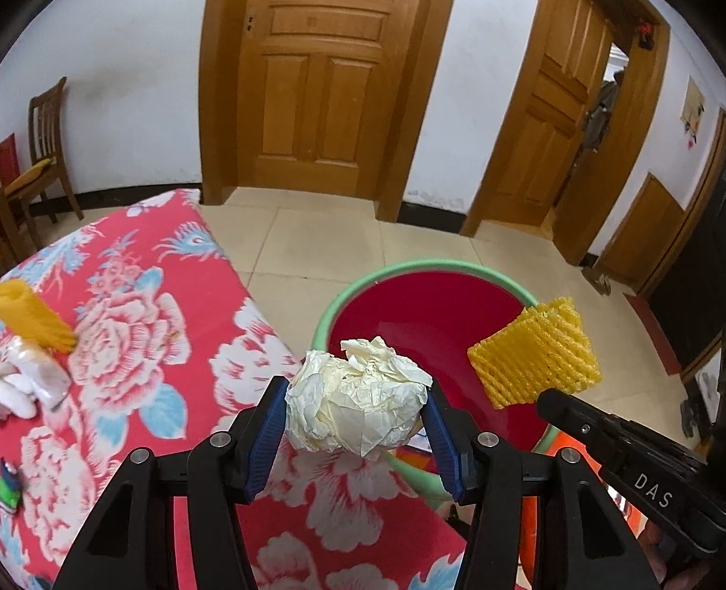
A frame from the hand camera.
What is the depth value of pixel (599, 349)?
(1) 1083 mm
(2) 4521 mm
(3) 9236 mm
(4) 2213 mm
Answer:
(1) 1083 mm
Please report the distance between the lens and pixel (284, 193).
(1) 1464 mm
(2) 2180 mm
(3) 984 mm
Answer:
(1) 1464 mm
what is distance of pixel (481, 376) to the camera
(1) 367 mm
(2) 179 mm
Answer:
(2) 179 mm
